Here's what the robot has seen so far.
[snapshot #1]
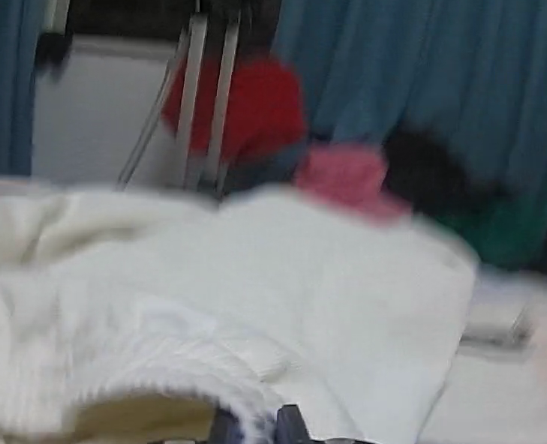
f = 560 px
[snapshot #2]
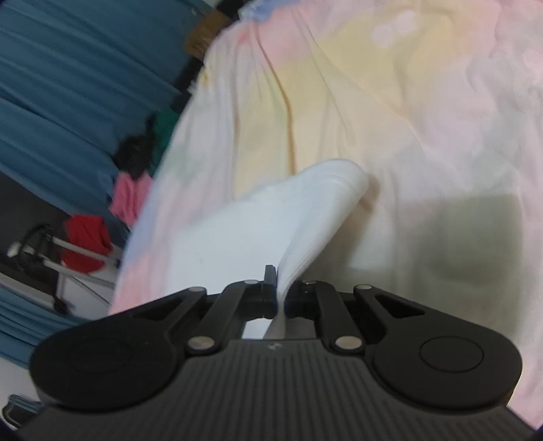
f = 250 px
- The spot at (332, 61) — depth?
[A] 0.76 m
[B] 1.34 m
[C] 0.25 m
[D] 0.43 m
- C
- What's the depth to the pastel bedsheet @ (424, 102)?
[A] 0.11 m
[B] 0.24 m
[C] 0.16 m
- C
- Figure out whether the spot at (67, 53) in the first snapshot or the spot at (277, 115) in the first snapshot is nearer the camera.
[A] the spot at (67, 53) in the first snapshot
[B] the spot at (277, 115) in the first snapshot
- B
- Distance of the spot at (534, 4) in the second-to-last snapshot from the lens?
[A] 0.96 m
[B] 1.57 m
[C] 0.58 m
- B
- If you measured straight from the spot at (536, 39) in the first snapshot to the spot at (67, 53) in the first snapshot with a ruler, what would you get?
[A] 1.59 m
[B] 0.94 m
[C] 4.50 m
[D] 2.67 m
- A
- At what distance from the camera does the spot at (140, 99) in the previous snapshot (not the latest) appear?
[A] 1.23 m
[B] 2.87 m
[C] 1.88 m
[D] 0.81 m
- C
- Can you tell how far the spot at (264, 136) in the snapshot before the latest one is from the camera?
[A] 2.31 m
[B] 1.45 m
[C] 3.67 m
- B
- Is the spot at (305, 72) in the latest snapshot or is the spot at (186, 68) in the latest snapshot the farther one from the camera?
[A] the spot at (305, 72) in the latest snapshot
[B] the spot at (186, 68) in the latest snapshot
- B
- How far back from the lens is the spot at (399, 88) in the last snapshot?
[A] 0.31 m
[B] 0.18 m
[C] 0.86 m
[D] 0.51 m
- B
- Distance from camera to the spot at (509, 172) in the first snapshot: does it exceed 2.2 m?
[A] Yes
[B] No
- B
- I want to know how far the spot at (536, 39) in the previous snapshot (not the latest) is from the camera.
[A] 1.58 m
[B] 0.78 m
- A
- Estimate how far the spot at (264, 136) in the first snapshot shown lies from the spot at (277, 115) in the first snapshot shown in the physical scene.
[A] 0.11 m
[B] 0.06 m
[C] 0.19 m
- B
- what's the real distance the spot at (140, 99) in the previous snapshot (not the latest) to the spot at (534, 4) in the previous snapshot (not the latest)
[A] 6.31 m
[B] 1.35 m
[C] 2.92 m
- B
